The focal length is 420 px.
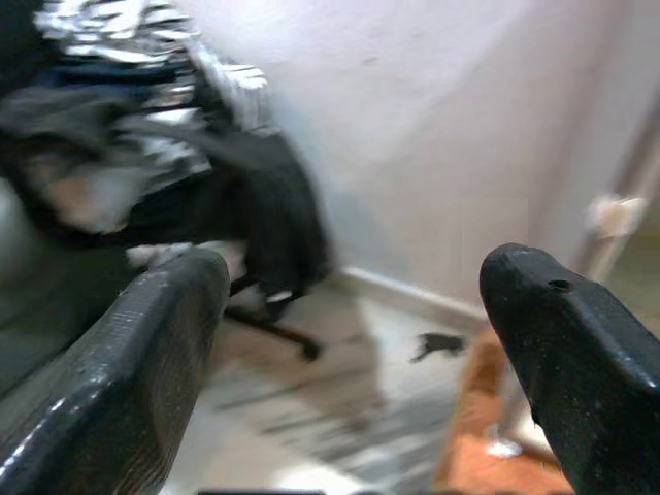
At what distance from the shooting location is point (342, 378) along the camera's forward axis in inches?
38.31

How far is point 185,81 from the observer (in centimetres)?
74.4

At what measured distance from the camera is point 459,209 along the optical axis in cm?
94.3

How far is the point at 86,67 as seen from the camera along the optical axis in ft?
2.218

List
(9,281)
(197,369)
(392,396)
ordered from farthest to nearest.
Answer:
(392,396)
(9,281)
(197,369)

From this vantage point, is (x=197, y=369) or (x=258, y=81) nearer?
(x=197, y=369)

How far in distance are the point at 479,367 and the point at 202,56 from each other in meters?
0.837

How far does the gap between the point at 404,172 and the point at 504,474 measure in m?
0.615

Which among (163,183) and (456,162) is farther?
(456,162)

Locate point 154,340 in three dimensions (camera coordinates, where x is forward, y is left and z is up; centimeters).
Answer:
(6.3, 2.7, -1.4)

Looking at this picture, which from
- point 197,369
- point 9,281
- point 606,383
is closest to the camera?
point 606,383

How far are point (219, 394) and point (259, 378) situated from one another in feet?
0.304

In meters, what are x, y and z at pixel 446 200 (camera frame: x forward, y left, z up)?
(0.948, -0.253, 0.099)

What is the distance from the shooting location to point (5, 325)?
81.1 cm

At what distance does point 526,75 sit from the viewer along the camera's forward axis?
0.798 metres

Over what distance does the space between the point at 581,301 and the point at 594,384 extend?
0.044ft

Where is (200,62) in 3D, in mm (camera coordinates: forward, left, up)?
(786, 250, 342)

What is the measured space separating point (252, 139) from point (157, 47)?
224mm

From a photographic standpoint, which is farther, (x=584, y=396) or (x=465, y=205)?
(x=465, y=205)

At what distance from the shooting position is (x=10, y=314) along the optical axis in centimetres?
81.0

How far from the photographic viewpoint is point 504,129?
84.3cm

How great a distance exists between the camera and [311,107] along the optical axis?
0.980m

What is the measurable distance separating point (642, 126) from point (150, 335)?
477mm
